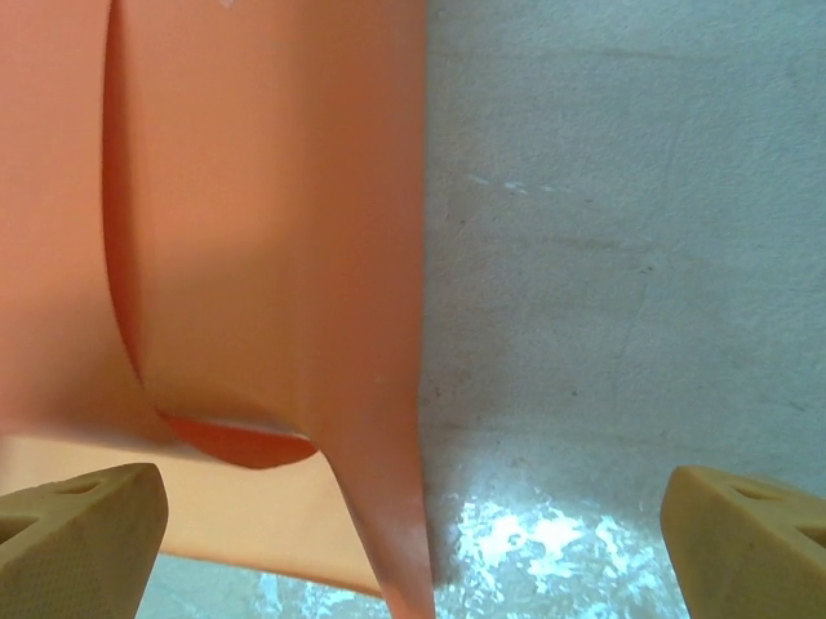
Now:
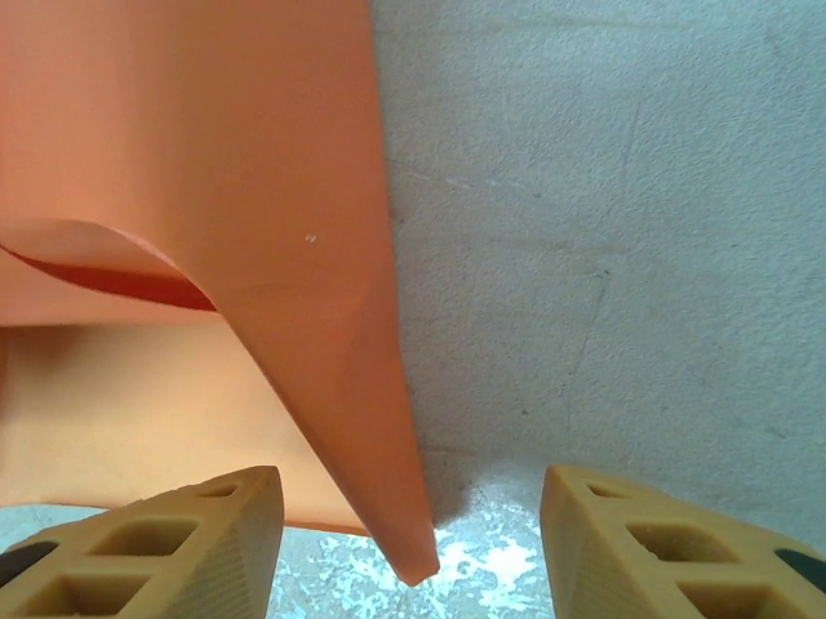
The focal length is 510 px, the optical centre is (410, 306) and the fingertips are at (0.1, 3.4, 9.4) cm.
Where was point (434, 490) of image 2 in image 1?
[487, 467]
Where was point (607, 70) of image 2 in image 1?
[651, 94]
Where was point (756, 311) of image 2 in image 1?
[780, 302]
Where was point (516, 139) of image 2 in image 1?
[570, 151]
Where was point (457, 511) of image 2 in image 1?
[508, 486]
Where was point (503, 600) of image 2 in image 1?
[551, 568]
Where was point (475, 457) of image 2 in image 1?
[527, 435]
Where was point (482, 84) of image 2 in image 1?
[540, 102]
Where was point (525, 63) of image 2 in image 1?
[579, 86]
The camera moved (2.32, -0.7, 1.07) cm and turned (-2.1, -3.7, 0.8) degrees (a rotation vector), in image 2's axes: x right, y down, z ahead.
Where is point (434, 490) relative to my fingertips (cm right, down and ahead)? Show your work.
Match in image 1: (487, 467)
Lens distortion: small
Corrected for the turn = (487, 467) rotated by (2.1, 3.7, -0.8) degrees = (522, 447)
Shift in x = 522 − 434 = 88 px
Pixels from centre = 522 − 410 = 112 px
Depth = (focal length × move right − pixels from centre × move ahead) / shift = (510 × 2.32 − 112 × 1.07) / 88 = (1183.2 − 119.84) / 88 = 1063.36 / 88 = 12.1 cm
Right of the camera = (x − centre x) × depth / focal length = (434 − 410) × 12.1 / 510 = 0.6 cm
Down from the camera = (y − centre y) × depth / focal length = (490 − 306) × 12.1 / 510 = 4.4 cm
From the fingertips = (right, down, depth) − fingertips = (0.6, 4.4, 12.1) − (0.1, 3.4, 9.4) = (0.5, 1.0, 2.7) cm
Would the fingertips close on that exact spot? no
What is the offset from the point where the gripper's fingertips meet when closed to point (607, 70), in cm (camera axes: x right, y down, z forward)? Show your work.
Match in image 1: (651, 94)
Lens distortion: small
Corrected for the turn = (651, 94) rotated by (2.1, 3.7, -0.8) degrees = (694, 60)
Shift in x = 694 − 607 = 87 px
Pixels from centre = 694 − 410 = 284 px
Depth = (focal length × move right − pixels from centre × move ahead) / shift = (510 × 2.32 − 284 × 1.07) / 87 = (1183.2 − 303.88) / 87 = 879.32 / 87 = 10.1 cm
Right of the camera = (x − centre x) × depth / focal length = (607 − 410) × 10.1 / 510 = 3.9 cm
Down from the camera = (y − centre y) × depth / focal length = (70 − 306) × 10.1 / 510 = -4.7 cm
From the fingertips = (right, down, depth) − fingertips = (3.9, -4.7, 10.1) − (0.1, 3.4, 9.4) = (3.8, -8.1, 0.7) cm
Would the fingertips close on that exact spot? no
